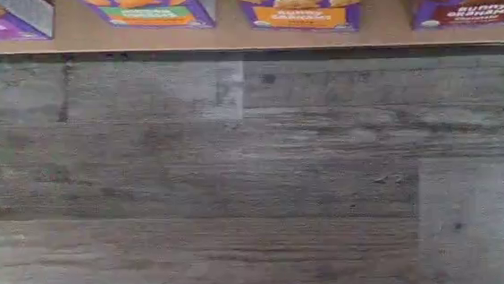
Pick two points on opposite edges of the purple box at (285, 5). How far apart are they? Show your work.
True size ≈ 13.4 cm
Edge pixels: (241, 5), (360, 5)
Size in pixels = 360 − 241 = 119 px
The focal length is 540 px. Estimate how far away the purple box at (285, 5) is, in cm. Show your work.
Distance = focal length × true size / size in pixels = 540 × 13.4 / 119 = 60.8 cm
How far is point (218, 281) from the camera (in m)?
0.773
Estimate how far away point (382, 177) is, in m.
0.752
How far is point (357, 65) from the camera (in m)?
0.761
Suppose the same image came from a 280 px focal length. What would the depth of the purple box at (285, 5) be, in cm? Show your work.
Distance = focal length × true size / size in pixels = 280 × 13.4 / 119 = 31.5 cm
